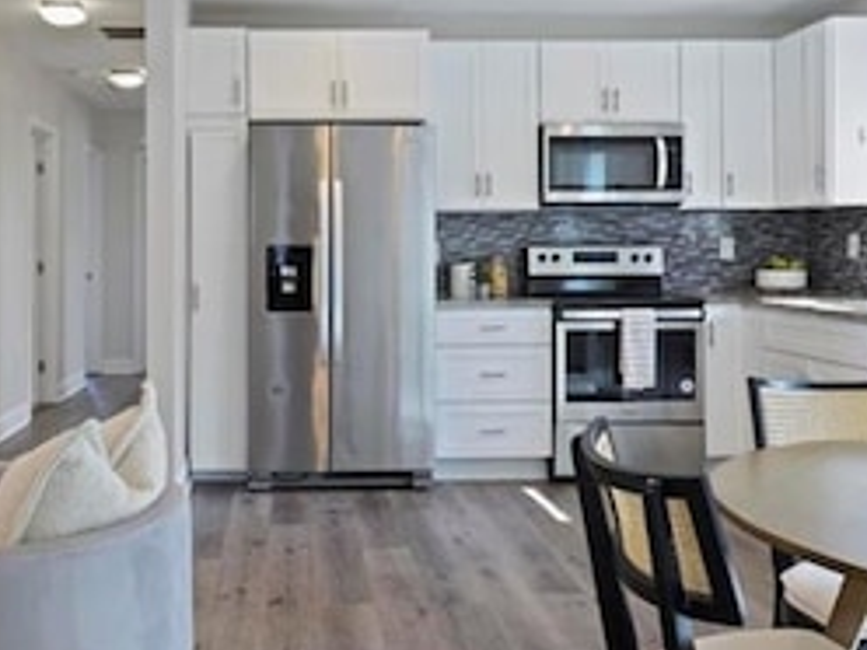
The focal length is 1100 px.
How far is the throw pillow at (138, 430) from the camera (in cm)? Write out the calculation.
Edge pixels: (141, 386), (163, 490)
Actual size ≈ 21.4 cm
Size in the image = sqrt((163 - 141)^2 + (490 - 386)^2) = 106 px
Depth = focal length * actual size / size in the image = 1100 * 21.4 / 106 = 222.1 cm
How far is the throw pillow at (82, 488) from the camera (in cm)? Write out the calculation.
Edge pixels: (24, 537), (115, 459)
Actual size ≈ 20.3 cm
Size in the image = sqrt((115 - 24)^2 + (537 - 459)^2) = 120 px
Depth = focal length * actual size / size in the image = 1100 * 20.3 / 120 = 186.1 cm
